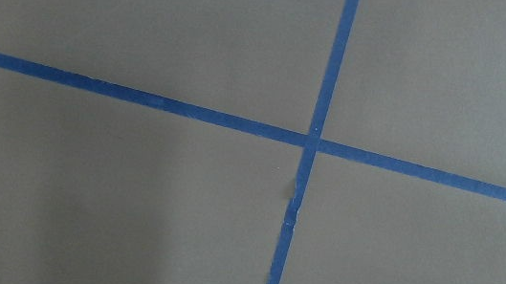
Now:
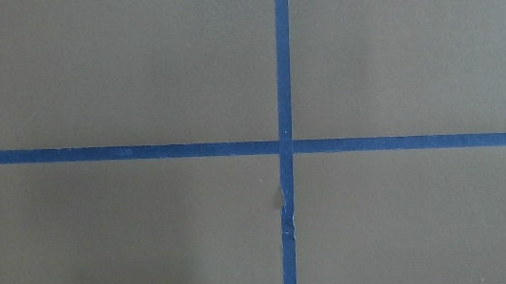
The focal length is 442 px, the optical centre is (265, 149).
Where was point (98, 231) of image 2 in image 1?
[108, 170]
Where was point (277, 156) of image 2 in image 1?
[301, 149]
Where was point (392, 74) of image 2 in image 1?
[432, 104]
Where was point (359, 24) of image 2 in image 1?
[417, 47]
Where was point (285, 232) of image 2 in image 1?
[286, 223]
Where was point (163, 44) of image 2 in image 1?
[224, 7]
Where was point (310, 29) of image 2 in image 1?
[370, 37]
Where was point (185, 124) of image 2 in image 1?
[222, 92]
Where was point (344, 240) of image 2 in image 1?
[339, 246]
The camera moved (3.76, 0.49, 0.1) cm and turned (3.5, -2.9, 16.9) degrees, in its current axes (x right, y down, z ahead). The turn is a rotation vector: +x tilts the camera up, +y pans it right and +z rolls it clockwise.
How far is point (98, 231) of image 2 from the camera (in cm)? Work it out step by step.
In image 1: (108, 170)
Lens distortion: small
Corrected for the turn = (108, 170) rotated by (-3.5, 2.9, -16.9) degrees = (148, 237)
Disparity in x = 148 − 98 = 50 px
Pixels from centre = 148 − 265 = -117 px
Depth = (focal length × move right − pixels from centre × move ahead) ÷ disparity = (442 × 3.76 − (-117) × 0.1) ÷ 50 = (1661.92 − (-11.7)) ÷ 50 = 1673.62 ÷ 50 = 33.5 cm
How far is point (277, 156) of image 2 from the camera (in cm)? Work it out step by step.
In image 1: (301, 149)
Lens distortion: small
Corrected for the turn = (301, 149) rotated by (-3.5, 2.9, -16.9) degrees = (326, 162)
Disparity in x = 326 − 277 = 49 px
Pixels from centre = 326 − 265 = 61 px
Depth = (focal length × move right − pixels from centre × move ahead) ÷ disparity = (442 × 3.76 − 61 × 0.1) ÷ 49 = (1661.92 − 6.1) ÷ 49 = 1655.82 ÷ 49 = 33.8 cm
